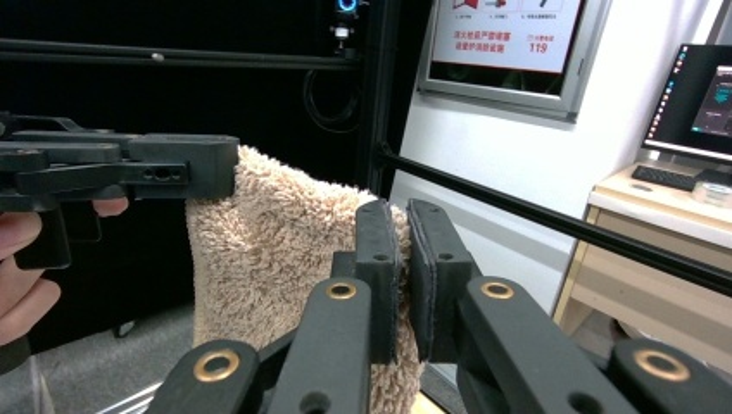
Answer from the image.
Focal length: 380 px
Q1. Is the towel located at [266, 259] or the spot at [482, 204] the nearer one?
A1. the towel located at [266, 259]

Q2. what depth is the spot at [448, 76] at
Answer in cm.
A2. roughly 143.9 cm

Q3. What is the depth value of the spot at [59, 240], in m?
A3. roughly 0.149 m

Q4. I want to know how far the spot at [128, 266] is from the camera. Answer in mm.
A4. roughly 1279 mm

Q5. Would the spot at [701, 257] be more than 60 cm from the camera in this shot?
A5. yes

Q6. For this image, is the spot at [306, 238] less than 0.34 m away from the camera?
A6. yes

